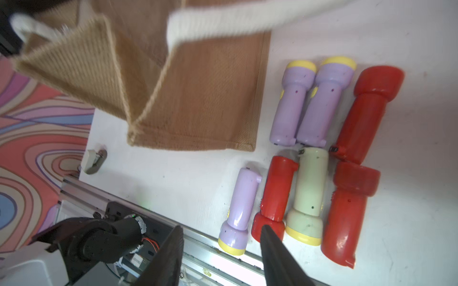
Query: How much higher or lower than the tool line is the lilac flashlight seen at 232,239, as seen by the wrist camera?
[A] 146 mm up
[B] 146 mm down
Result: [B] 146 mm down
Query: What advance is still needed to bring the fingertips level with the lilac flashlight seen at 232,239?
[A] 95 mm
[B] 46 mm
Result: [A] 95 mm
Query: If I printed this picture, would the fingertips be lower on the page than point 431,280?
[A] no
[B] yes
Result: [A] no
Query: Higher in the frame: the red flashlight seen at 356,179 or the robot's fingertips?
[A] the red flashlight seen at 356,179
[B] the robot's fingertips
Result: [A] the red flashlight seen at 356,179
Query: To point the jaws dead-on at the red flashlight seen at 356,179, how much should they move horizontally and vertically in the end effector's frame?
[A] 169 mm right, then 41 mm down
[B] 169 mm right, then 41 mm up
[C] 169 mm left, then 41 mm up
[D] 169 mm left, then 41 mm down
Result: [A] 169 mm right, then 41 mm down
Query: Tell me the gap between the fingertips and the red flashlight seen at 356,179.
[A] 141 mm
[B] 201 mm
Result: [B] 201 mm
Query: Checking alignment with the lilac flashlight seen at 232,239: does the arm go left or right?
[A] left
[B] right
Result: [B] right
